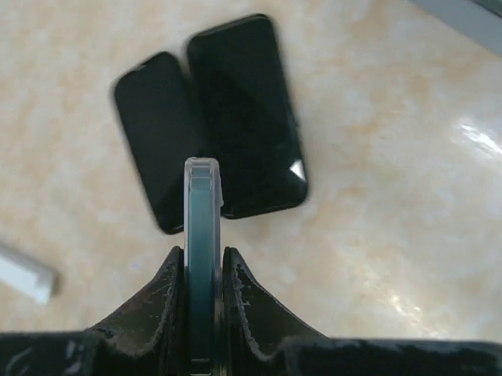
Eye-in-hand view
Operator: The length of the phone located at (231, 50) is what?
(A) 8.1cm
(B) 14.9cm
(C) 27.3cm
Robot: B
Operator: I need the width of the phone located at (231, 50).
(A) 10.3cm
(B) 6.9cm
(C) 22.9cm
(D) 15.4cm
Robot: B
Operator: What's the z-distance of the phone located at (231, 50) from the camera?
(A) 44.6cm
(B) 31.2cm
(C) 21.9cm
Robot: B
